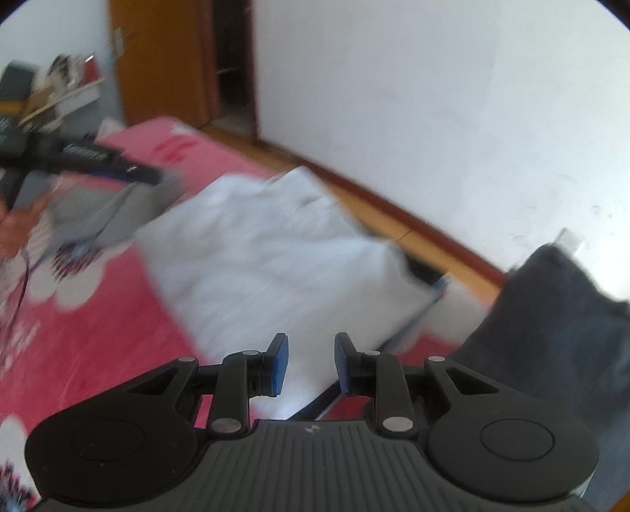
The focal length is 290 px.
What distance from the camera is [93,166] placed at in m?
0.181

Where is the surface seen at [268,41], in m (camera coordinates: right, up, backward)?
(-0.243, 1.221, -1.214)

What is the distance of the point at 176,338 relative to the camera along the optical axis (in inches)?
11.40

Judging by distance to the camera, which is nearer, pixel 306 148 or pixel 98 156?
pixel 98 156

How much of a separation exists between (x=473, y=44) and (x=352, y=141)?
710 mm

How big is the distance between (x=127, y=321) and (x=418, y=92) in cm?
108.2

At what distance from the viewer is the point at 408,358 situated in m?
0.280

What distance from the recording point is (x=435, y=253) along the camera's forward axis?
1.154m

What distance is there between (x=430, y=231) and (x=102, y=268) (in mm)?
1162

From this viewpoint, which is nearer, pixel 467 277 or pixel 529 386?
pixel 529 386

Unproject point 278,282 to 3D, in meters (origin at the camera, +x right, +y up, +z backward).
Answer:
(-0.037, -0.017, -0.308)

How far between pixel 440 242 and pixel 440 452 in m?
1.225

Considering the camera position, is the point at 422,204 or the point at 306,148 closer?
the point at 422,204

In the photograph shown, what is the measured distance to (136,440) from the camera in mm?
44

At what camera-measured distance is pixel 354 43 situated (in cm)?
90.8

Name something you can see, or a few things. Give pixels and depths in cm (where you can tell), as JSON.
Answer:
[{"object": "cluttered shelf", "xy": [59, 87]}, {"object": "white wall", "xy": [433, 99], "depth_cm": 83.9}, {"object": "dark blue-grey garment", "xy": [559, 315], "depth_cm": 17.7}]

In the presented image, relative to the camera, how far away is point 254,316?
0.927 feet

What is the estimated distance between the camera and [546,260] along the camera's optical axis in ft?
0.728
